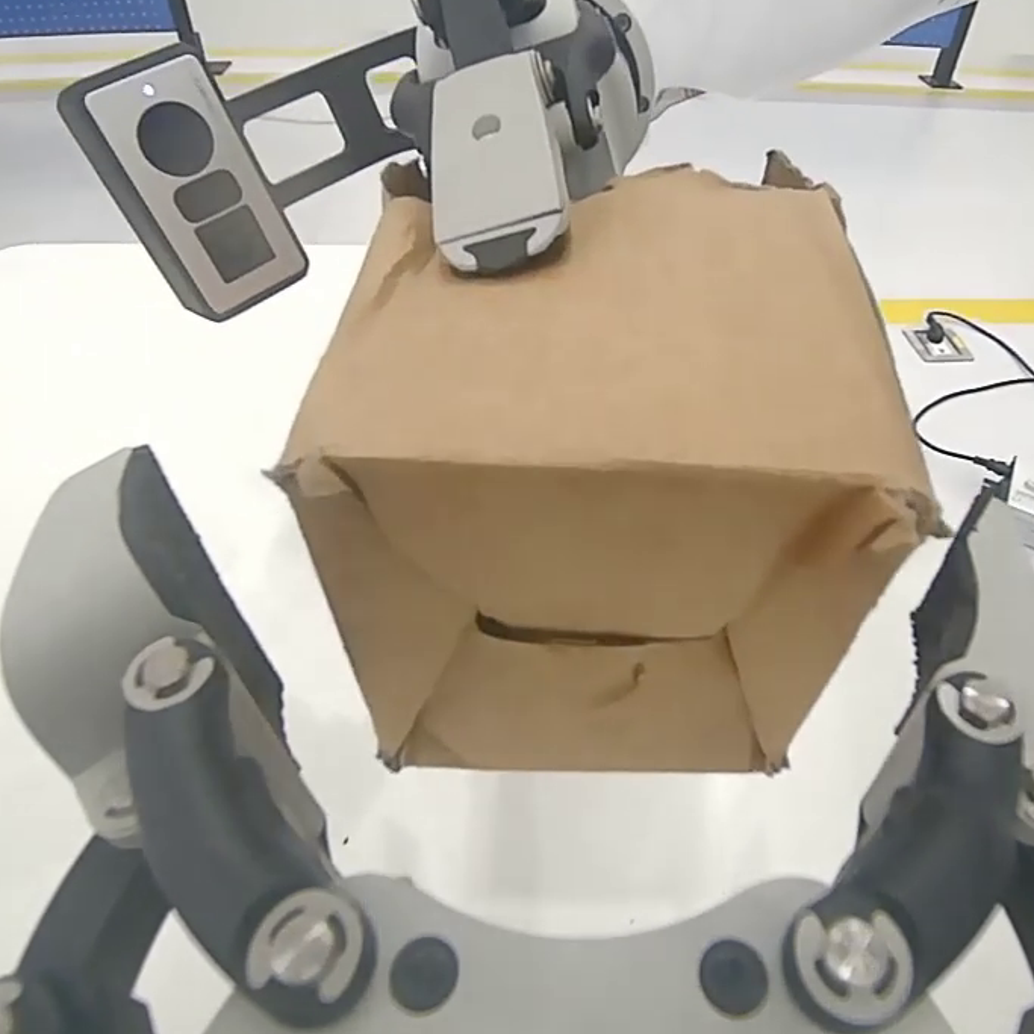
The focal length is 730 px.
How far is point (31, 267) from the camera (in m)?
0.489
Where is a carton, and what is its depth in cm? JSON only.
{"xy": [585, 409], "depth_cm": 9.3}
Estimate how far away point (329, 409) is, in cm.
9.3
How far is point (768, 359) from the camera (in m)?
0.098
